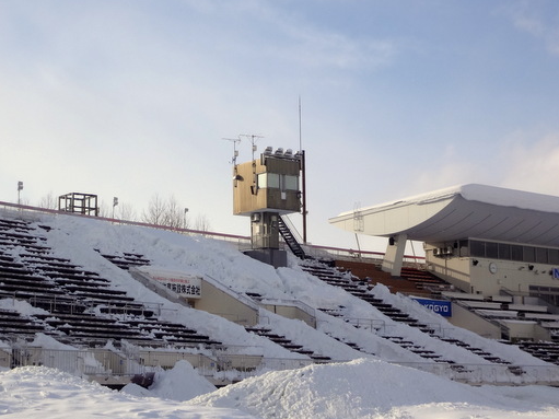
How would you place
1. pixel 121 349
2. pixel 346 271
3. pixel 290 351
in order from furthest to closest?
pixel 346 271
pixel 290 351
pixel 121 349

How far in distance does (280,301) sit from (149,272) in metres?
6.17

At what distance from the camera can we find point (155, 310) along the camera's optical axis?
34.9 metres

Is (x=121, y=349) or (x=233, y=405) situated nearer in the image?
(x=233, y=405)

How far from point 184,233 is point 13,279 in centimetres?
1764

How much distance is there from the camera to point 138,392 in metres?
24.5

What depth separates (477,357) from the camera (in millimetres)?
42385

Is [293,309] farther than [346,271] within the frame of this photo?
No

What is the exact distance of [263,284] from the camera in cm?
4293

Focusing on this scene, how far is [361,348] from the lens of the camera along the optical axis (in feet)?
127

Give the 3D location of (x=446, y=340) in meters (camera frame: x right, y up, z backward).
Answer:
(8.06, -6.34, -44.45)

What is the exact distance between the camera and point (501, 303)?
54776 millimetres

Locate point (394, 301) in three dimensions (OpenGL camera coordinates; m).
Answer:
(6.15, -4.94, -49.29)

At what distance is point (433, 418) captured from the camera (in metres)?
17.0

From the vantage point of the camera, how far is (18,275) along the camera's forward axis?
34.3 m

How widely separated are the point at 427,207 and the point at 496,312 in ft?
23.3

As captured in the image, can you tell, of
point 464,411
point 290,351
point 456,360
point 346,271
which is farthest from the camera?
point 346,271

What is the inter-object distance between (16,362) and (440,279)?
37.3 m

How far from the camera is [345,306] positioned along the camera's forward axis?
44.6 metres

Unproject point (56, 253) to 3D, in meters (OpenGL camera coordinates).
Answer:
(-9.61, -1.89, -38.71)

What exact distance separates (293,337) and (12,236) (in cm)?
1294

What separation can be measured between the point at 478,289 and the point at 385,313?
1114cm

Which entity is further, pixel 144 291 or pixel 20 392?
pixel 144 291
